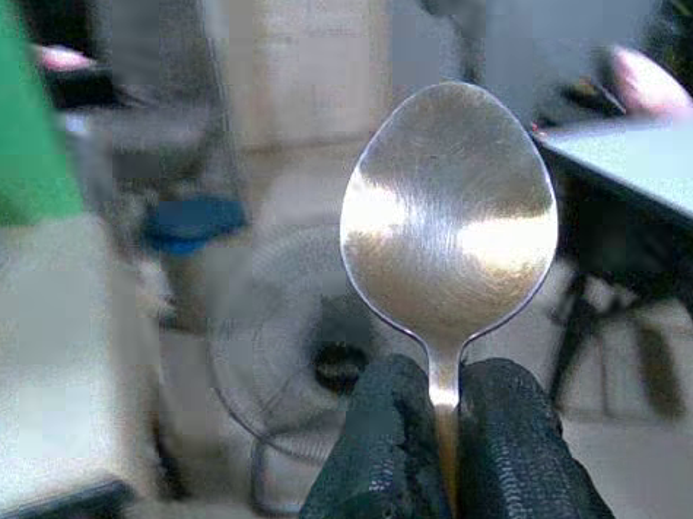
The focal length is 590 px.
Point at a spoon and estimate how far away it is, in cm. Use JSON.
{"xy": [448, 236], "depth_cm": 11.5}
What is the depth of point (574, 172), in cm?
63.6
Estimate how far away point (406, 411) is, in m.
0.077
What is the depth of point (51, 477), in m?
0.266
